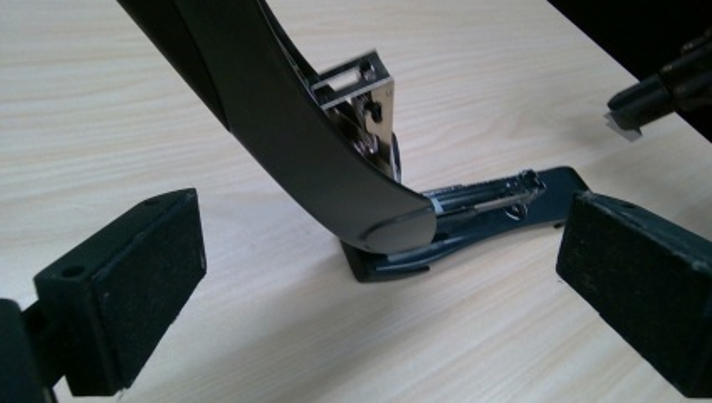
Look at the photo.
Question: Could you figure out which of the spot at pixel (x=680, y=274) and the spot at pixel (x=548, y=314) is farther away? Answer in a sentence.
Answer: My answer is the spot at pixel (x=548, y=314).

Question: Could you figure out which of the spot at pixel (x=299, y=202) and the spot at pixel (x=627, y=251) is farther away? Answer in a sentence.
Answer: My answer is the spot at pixel (x=299, y=202).

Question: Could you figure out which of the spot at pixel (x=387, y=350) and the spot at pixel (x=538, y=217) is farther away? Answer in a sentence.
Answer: My answer is the spot at pixel (x=538, y=217).

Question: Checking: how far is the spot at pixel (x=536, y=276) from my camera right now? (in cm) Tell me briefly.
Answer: 26.6 cm, roughly.

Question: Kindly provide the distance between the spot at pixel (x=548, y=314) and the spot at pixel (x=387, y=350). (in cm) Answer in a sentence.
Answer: It comes to 12.4 cm.

